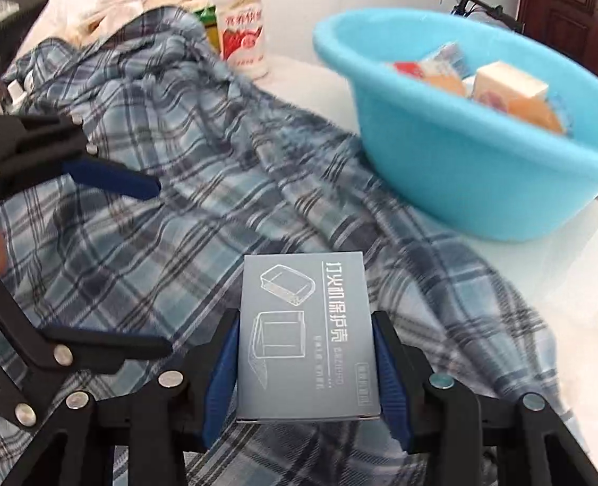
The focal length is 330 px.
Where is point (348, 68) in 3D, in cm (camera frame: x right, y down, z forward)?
(2.7, -9.4, 15.8)

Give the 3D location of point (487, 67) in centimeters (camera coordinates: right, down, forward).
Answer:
(17.4, -16.0, 23.2)

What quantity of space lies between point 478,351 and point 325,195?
0.484 feet

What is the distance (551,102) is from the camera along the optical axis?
0.710ft

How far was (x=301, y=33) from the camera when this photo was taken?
960 mm

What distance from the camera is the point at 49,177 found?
131 mm

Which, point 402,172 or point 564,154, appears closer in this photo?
point 564,154

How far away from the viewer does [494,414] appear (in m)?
0.064

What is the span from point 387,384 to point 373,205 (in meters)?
0.145

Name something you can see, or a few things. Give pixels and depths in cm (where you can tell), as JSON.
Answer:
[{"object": "white drink bottle", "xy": [241, 20], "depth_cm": 35.0}, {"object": "blue plaid shirt", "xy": [177, 207], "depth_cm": 25.5}, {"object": "small grey box", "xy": [306, 333], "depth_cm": 10.7}, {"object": "green carton", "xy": [207, 23]}]

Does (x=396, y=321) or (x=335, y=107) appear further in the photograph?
(x=335, y=107)

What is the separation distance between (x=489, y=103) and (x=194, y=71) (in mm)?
326

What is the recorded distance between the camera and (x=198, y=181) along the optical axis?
0.276 meters

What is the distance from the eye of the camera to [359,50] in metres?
0.260

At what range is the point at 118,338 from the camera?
108 millimetres

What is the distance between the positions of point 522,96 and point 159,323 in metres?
0.325

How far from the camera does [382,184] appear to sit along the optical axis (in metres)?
0.236

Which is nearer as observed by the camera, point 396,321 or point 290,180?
point 396,321
